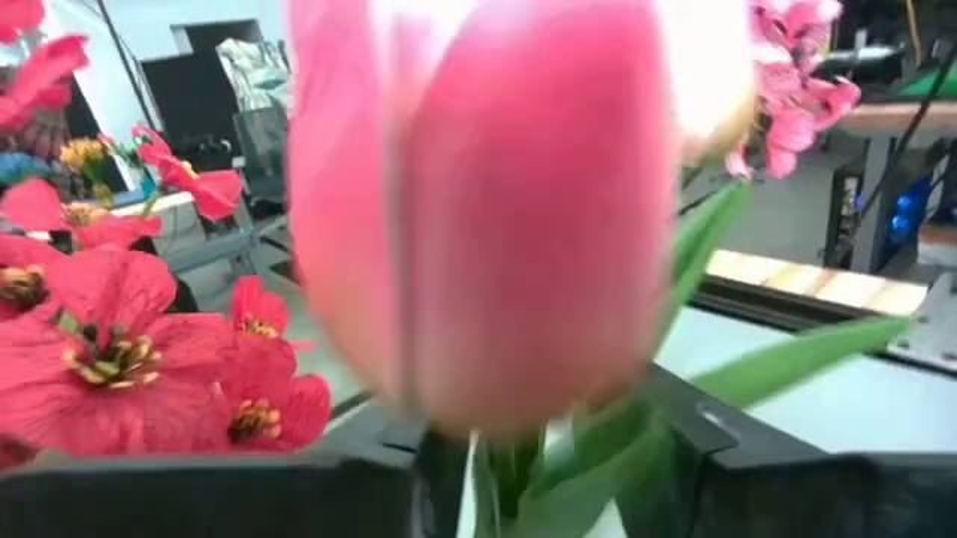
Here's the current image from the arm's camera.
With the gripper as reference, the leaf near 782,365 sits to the right.
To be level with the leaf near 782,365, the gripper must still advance 13 mm.
